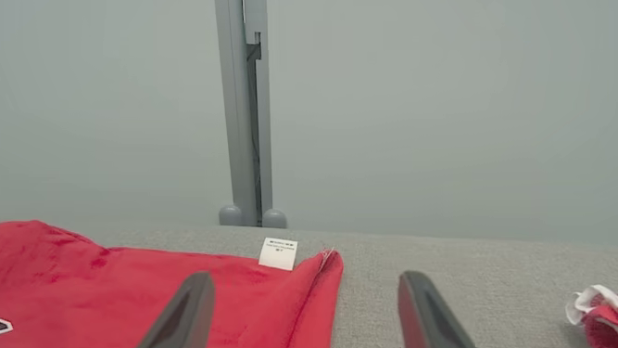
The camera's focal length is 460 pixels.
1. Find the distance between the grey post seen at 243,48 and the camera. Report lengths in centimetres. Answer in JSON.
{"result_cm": 68}
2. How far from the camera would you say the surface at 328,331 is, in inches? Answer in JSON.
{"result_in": 10}
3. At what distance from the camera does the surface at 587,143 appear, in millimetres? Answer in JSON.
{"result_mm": 649}
